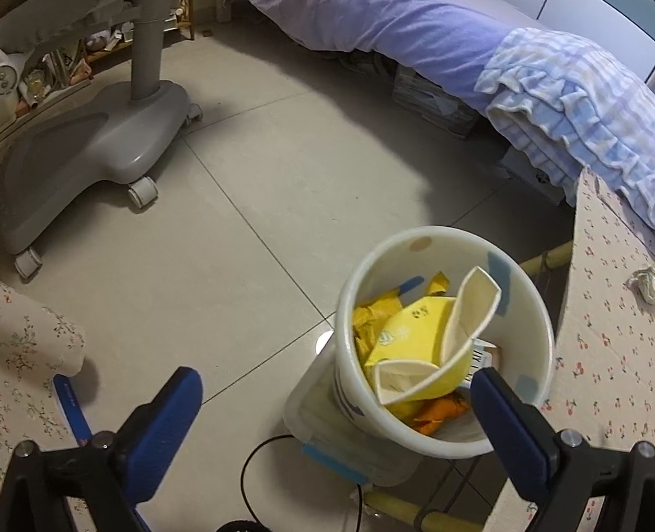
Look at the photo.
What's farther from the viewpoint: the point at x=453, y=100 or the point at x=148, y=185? The point at x=453, y=100 is further away.
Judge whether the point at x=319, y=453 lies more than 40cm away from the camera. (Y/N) N
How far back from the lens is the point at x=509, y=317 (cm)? Maybe 27.0cm.
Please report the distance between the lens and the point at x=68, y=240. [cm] The camera is 53.0cm from the point at x=68, y=240.
